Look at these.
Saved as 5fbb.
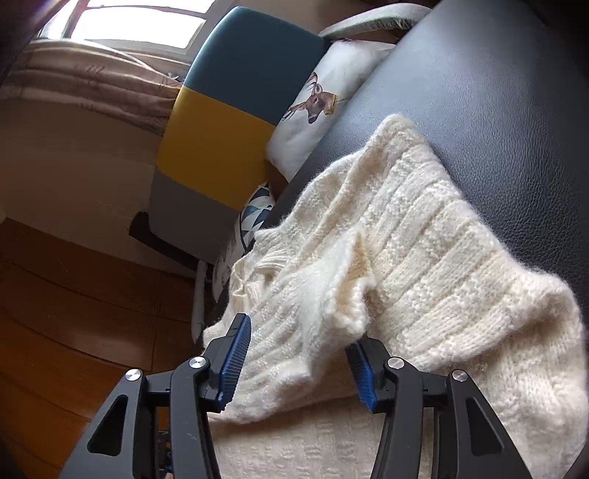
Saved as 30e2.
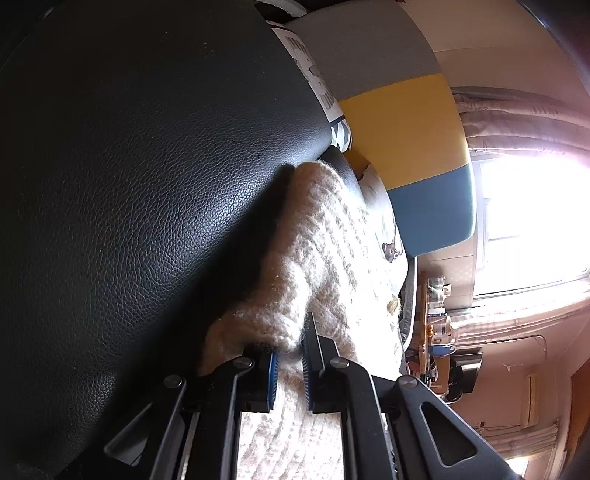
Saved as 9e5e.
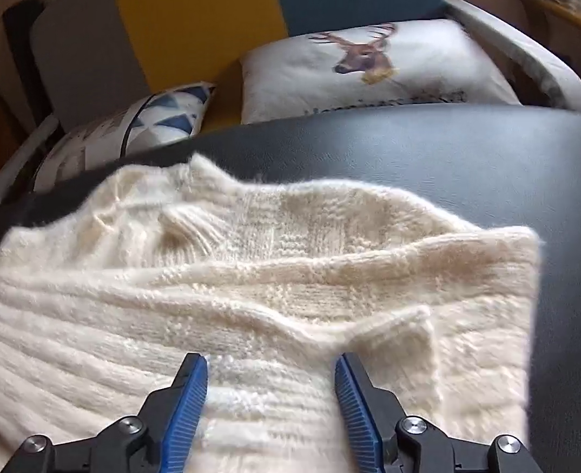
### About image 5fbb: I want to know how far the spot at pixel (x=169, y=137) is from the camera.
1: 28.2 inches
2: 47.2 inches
1

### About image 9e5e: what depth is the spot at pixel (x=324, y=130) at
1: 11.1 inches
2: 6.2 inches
1

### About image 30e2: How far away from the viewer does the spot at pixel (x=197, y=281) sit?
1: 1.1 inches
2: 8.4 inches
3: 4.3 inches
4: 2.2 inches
3

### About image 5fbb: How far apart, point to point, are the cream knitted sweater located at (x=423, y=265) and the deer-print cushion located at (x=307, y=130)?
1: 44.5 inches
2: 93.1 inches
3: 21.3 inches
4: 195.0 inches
3

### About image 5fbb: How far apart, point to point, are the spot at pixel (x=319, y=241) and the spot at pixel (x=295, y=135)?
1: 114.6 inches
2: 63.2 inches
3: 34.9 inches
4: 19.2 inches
4

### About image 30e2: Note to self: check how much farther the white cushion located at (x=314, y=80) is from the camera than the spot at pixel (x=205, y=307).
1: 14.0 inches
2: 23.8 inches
1

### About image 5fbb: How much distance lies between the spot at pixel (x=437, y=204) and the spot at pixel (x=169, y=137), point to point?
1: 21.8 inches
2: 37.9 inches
2

